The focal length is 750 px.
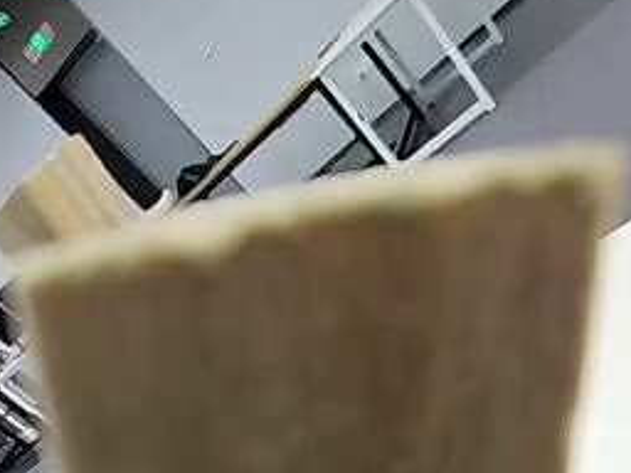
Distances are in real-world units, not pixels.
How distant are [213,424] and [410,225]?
0.67 inches

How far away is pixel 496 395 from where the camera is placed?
46mm

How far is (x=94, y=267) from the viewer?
4.5 cm

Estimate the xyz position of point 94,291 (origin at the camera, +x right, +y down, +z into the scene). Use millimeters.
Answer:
(-13, 3, 45)

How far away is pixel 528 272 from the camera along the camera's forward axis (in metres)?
0.04

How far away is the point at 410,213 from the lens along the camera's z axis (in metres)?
0.04

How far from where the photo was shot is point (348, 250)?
0.04 m

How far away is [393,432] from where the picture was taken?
0.150 ft

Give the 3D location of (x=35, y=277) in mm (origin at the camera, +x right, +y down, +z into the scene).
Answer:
(-16, 3, 45)

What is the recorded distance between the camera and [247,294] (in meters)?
0.04

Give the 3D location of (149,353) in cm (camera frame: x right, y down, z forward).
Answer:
(-1.0, 0.7, 4.5)

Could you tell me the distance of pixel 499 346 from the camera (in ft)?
0.15

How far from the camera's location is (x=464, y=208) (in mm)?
45
